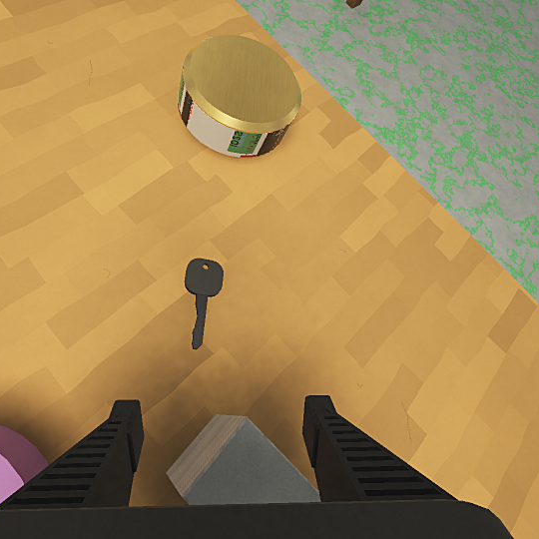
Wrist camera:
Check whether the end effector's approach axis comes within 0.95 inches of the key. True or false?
true

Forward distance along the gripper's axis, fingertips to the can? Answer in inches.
6.4 inches

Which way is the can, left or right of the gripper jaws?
right

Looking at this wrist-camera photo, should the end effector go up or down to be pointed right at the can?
up

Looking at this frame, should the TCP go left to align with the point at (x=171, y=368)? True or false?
true

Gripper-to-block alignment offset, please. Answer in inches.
right: 0.2 inches; down: 1.1 inches

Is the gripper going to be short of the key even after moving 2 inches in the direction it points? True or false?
true

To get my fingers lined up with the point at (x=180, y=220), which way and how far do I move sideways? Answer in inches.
left: 1.0 inches

